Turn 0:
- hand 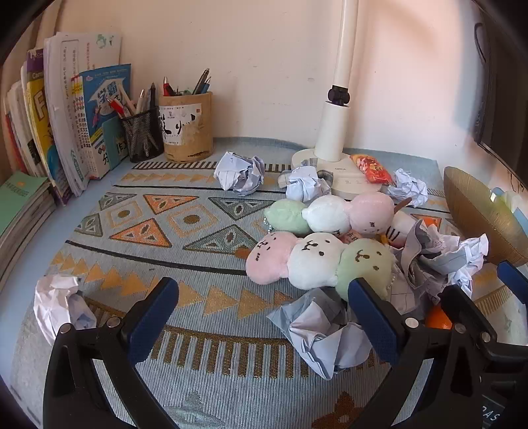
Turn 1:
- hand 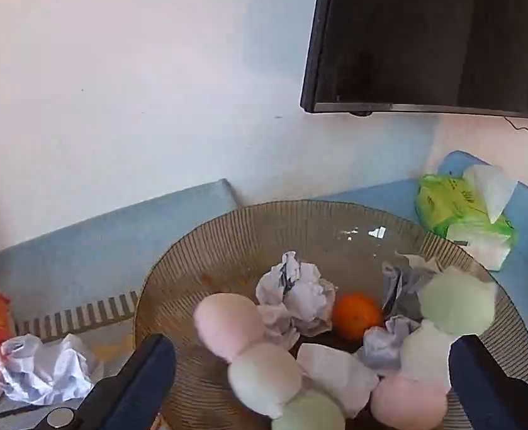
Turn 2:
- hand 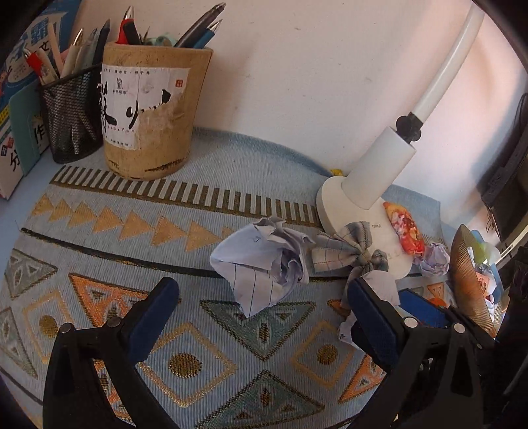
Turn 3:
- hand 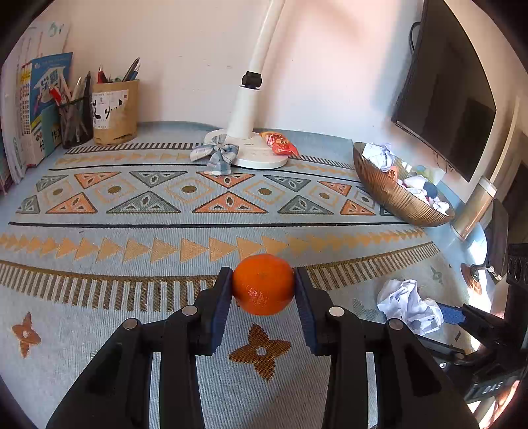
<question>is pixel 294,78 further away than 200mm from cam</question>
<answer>Yep.</answer>
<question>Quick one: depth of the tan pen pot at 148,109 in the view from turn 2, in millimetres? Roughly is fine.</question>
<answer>Approx. 115mm.</answer>
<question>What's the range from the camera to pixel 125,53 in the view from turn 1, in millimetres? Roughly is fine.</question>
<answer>Approx. 305mm.</answer>
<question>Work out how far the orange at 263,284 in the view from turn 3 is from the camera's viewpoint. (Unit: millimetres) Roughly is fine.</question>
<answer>Approx. 102mm.</answer>
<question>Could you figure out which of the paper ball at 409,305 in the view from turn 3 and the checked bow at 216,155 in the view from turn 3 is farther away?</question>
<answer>The checked bow.</answer>
